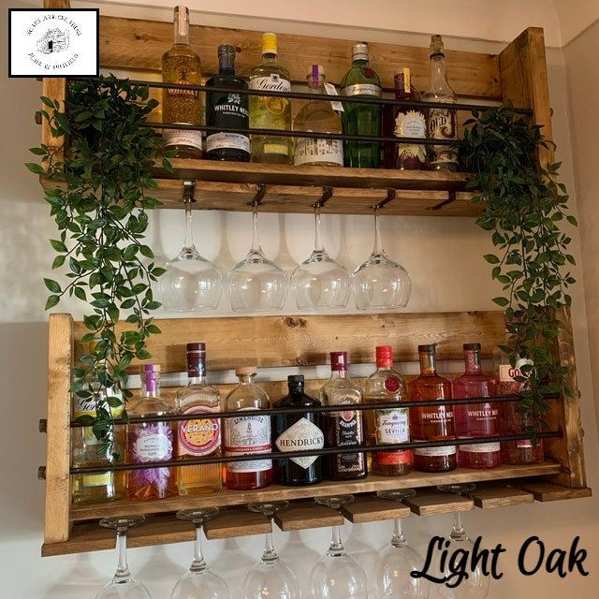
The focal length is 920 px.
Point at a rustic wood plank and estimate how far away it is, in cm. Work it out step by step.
Location: (310, 491)
Edge pixels: (70, 514), (557, 465)
Size in the image = √((557 - 70)² + (514 - 465)²) = 489 px
Actual size ≈ 91.9 cm
Depth = focal length · actual size / size in the image = 920 · 91.9 / 489 = 172.9 cm
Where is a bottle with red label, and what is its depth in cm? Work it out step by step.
Location: (197, 427)
Edge pixels: (197, 343), (199, 492)
Size in the image = √((199 - 197)² + (492 - 343)²) = 149 px
Actual size ≈ 28.6 cm
Depth = focal length · actual size / size in the image = 920 · 28.6 / 149 = 176.6 cm
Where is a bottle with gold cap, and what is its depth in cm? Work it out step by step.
Location: (270, 107)
Edge pixels: (269, 33), (271, 163)
Size in the image = √((271 - 269)² + (163 - 33)²) = 130 px
Actual size ≈ 26.5 cm
Depth = focal length · actual size / size in the image = 920 · 26.5 / 130 = 187.5 cm
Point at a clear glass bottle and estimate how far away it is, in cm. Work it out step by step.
Location: (92, 445)
Edge pixels: (95, 341), (97, 502)
Size in the image = √((97 - 95)² + (502 - 341)²) = 161 px
Actual size ≈ 30.2 cm
Depth = focal length · actual size / size in the image = 920 · 30.2 / 161 = 172.6 cm
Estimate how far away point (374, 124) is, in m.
1.95
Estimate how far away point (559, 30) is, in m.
2.21
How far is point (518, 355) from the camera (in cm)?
189.9
